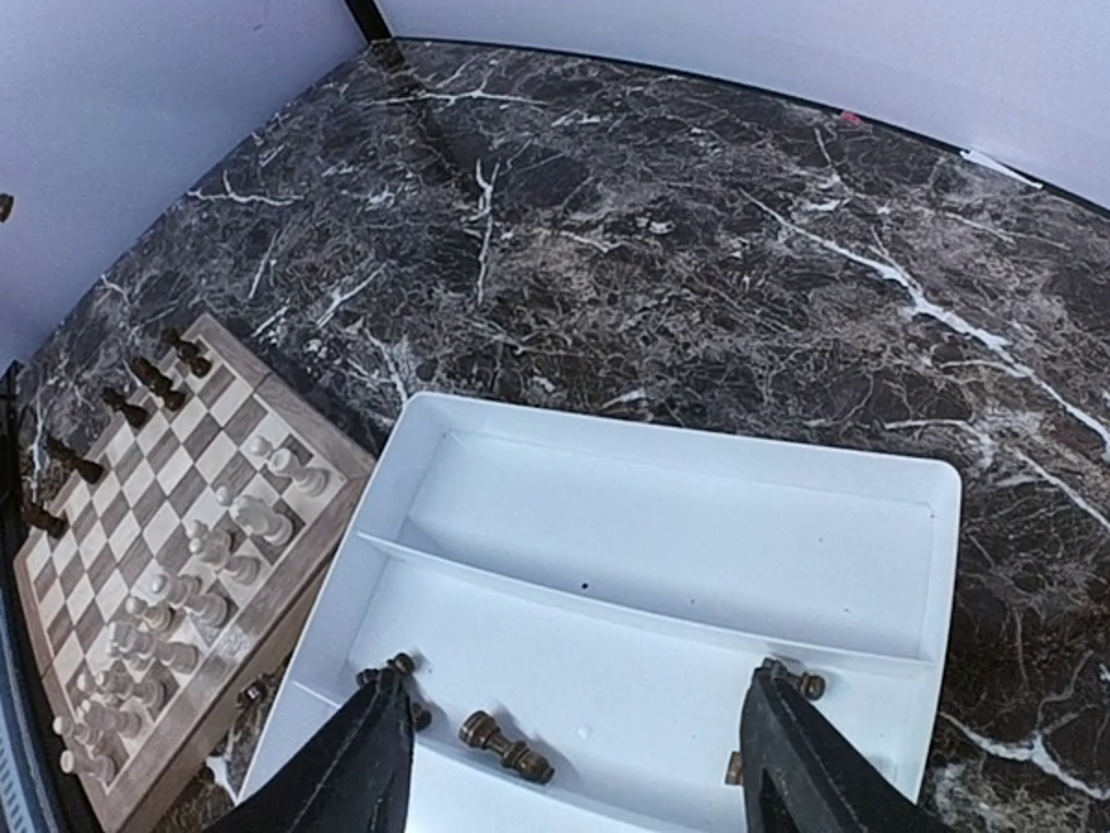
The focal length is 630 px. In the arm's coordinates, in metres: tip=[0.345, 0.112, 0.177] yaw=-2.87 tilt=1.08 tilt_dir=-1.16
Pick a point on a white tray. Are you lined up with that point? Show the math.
White tray: at (588, 579)
Going straight down, the gripper lands at: (681, 752)
Error right in the picture ~ -0.039 m
Error up in the picture ~ 0.081 m
Picture right, in the arm's axes = (cos(yaw), sin(yaw)) = (cos(-2.87), sin(-2.87)) = (-0.963, -0.268)
Picture up, in the arm's axes = (-sin(yaw), cos(yaw)) = (0.268, -0.963)
Move = error right * picture right + error up * picture up = -0.039 * (-0.963, -0.268) + 0.081 * (0.268, -0.963) = (0.059, -0.068) m
Goal = tip + move = (0.345, 0.112) + (0.059, -0.068) = (0.404, 0.044) m
Length of the move = sqrt(0.059**2 + (-0.068)**2) = 0.090 m
Lined up (within 0.02 m)? 0.090 >= 0.02, so no
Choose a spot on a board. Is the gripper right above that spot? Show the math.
Board: at (130, 519)
Going straight down, the gripper lands at: (681, 752)
Error right in the picture ~ -0.356 m
Error up in the picture ~ 0.123 m
Picture right, in the arm's axes = (cos(yaw), sin(yaw)) = (cos(-2.87), sin(-2.87)) = (-0.963, -0.268)
Picture up, in the arm's axes = (-sin(yaw), cos(yaw)) = (0.268, -0.963)
Move = error right * picture right + error up * picture up = -0.356 * (-0.963, -0.268) + 0.123 * (0.268, -0.963) = (0.376, -0.023) m
Goal = tip + move = (0.345, 0.112) + (0.376, -0.023) = (0.721, 0.089) m
Length of the move = sqrt(0.376**2 + (-0.023)**2) = 0.377 m
Lined up (within 0.02 m)? 0.377 >= 0.02, so no
